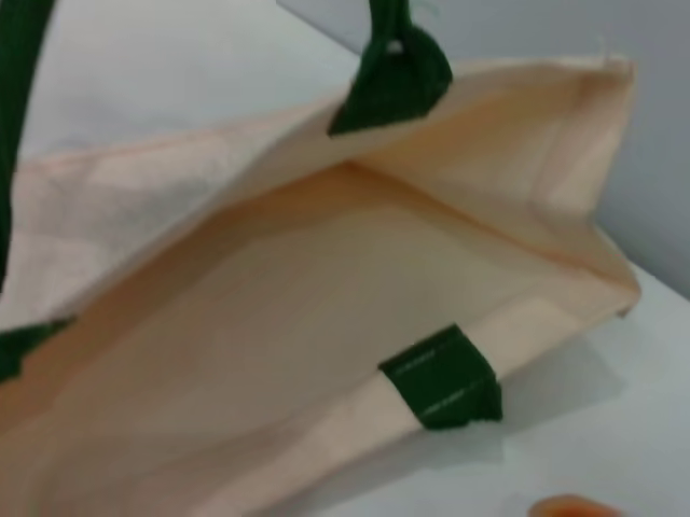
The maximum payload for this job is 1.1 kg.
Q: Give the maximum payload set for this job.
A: 1.1 kg
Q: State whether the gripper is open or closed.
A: I can't tell, because the gripper's jaws aren't clearly visible in the photo.
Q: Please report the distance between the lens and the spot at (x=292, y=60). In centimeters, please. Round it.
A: 53
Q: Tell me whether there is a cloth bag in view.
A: Yes, there is.
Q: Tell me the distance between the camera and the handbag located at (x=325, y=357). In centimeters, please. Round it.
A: 32
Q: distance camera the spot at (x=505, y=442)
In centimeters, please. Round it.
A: 29
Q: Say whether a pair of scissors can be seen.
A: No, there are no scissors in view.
